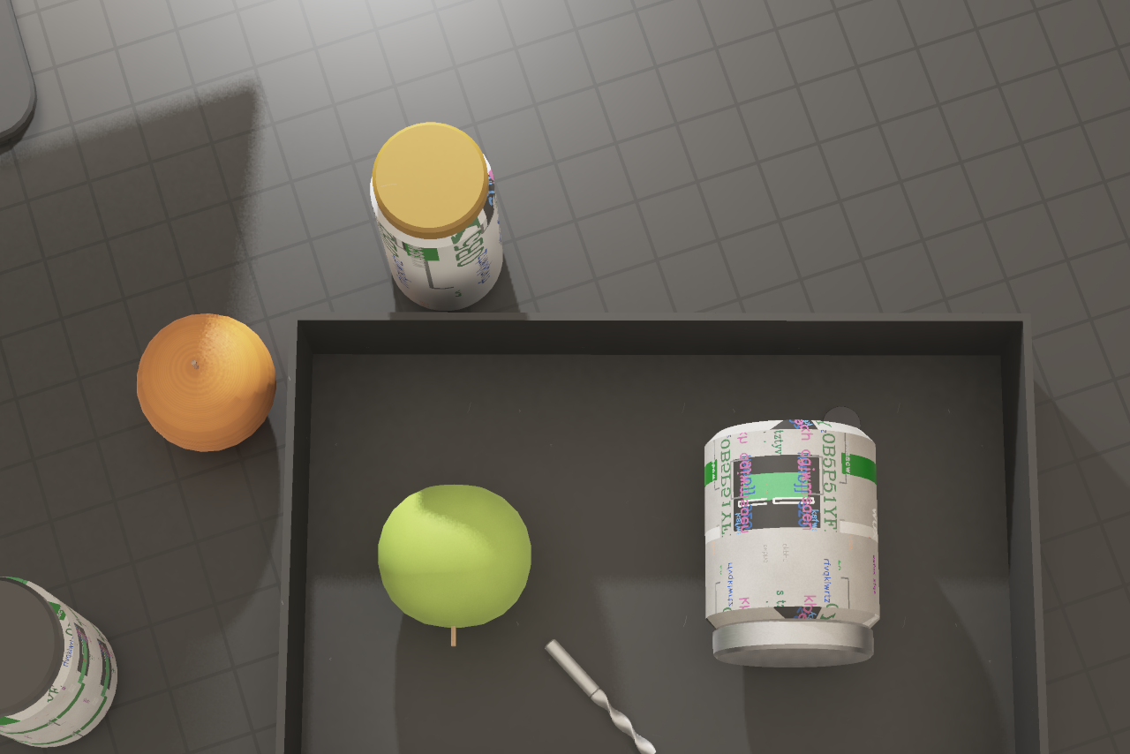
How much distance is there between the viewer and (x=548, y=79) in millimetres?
1384

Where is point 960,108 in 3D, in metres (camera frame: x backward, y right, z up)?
(-1.378, 0.219, 0.149)

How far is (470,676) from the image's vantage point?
130.3cm

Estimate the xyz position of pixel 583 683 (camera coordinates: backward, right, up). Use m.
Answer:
(-1.295, 0.009, -0.160)

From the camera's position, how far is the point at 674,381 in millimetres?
1339

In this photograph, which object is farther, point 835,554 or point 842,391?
point 842,391

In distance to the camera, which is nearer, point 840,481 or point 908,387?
point 840,481

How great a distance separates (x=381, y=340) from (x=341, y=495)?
87 millimetres

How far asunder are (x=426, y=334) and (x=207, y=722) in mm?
234

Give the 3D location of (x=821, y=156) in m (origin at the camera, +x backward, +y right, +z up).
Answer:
(-1.372, 0.142, 0.122)

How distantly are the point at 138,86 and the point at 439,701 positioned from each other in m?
0.383

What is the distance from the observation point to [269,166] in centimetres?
137.4

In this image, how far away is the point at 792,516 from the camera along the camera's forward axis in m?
1.232

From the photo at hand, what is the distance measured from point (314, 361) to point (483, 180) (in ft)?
0.593

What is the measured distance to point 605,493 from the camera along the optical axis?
1.325m

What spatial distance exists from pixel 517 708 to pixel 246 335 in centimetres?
24.1

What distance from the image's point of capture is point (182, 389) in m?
1.277

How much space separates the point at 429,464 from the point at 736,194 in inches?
8.89

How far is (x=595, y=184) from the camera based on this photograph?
136.9 centimetres

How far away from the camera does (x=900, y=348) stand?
1.327 metres
